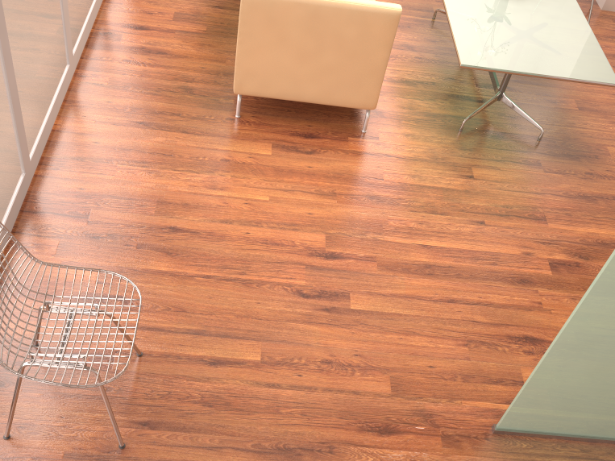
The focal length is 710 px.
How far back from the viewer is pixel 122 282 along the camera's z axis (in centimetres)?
332

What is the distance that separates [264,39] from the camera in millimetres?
4040

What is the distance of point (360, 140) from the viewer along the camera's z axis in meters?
4.41

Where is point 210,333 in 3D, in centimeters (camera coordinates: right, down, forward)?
(-44, 46, 318)

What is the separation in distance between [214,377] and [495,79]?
117 inches

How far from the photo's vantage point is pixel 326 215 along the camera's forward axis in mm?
3871

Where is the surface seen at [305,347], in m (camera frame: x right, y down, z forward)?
(-0.01, 0.53, 3.20)

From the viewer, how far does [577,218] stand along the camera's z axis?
13.7 ft

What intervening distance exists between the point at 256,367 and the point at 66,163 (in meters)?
1.65

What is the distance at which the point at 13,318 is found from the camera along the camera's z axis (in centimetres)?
307

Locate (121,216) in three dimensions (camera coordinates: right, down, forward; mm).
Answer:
(-953, -72, 3634)

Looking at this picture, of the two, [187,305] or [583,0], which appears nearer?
[187,305]

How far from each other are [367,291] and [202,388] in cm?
100

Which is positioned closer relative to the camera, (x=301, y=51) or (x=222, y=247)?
(x=222, y=247)

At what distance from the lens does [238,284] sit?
3.41 metres

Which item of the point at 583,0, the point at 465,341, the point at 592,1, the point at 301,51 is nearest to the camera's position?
the point at 465,341

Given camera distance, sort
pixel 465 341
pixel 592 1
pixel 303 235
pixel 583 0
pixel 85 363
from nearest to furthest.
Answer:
pixel 85 363, pixel 465 341, pixel 303 235, pixel 592 1, pixel 583 0

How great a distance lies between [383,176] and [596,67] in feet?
4.59

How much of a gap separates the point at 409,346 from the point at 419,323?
159 mm

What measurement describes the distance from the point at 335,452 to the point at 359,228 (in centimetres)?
136

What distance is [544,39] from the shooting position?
4.46 m

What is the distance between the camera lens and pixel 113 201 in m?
3.70

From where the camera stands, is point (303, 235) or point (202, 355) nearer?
point (202, 355)
